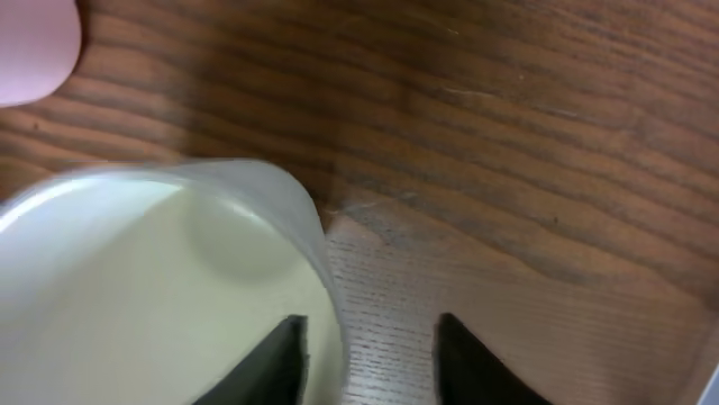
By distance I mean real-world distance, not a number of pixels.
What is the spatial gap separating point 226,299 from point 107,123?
0.085 meters

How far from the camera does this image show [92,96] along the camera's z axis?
141 millimetres

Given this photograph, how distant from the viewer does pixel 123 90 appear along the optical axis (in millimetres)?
141

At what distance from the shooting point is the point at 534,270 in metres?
0.167

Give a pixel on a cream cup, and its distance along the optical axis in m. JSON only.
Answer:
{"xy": [147, 280], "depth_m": 0.120}

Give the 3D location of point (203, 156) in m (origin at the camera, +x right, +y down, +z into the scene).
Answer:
(-0.064, -0.019, 0.148)

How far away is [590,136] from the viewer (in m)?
0.154

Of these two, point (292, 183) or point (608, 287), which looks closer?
point (292, 183)

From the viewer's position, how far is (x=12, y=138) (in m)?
0.144

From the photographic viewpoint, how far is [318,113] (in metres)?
0.146

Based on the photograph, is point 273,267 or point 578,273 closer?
point 273,267

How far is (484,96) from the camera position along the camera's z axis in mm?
148

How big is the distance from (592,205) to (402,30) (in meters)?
0.112

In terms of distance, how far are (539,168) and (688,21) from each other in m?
0.080

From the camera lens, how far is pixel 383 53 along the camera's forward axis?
0.142 m

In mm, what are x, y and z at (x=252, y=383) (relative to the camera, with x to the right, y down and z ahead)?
(-18, 30, 61)

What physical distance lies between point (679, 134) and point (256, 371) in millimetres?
190
